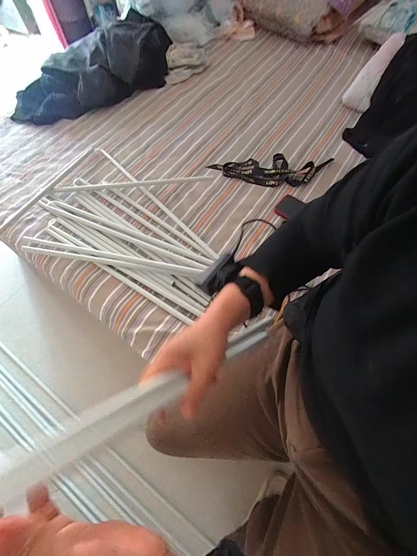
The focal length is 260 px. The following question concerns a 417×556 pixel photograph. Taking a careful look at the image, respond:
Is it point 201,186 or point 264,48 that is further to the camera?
point 264,48

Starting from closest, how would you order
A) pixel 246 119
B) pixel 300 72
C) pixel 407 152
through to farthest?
pixel 407 152, pixel 246 119, pixel 300 72

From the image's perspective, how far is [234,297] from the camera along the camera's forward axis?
0.329 meters

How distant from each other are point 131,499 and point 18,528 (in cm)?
99.2

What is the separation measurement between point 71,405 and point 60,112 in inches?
46.68

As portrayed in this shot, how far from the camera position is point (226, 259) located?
15.13 inches

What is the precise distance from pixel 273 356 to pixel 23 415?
108.4 cm

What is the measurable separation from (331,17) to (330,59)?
0.313 meters

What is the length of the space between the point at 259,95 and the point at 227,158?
41.6cm

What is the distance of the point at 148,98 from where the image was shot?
108.6cm

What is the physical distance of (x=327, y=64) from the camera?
112.5 cm

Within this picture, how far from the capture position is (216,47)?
1.257m

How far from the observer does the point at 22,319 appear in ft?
3.933

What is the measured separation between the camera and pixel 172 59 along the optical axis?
3.590 ft

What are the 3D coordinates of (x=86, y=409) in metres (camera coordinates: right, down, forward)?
(-0.470, 0.506, 1.001)

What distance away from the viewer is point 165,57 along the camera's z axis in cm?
108.6

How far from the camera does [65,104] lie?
1.042 meters

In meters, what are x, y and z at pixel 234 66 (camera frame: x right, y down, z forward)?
(0.116, -0.961, 1.180)

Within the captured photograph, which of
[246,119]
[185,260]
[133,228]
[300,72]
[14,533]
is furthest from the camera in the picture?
[300,72]

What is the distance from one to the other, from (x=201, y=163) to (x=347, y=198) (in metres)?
0.692

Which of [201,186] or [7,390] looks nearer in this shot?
[201,186]

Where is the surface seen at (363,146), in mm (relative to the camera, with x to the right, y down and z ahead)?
(529, -449, 888)

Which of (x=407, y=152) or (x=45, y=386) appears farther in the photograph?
(x=45, y=386)
